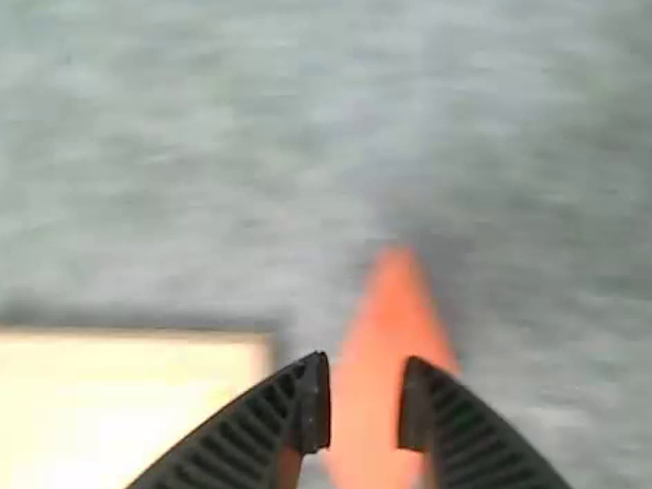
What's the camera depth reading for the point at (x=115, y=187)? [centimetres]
16.8 cm
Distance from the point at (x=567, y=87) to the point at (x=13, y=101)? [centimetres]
14.1 cm
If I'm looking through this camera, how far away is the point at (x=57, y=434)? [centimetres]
17.2 cm
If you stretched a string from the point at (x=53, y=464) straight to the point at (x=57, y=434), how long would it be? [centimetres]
0.9 cm
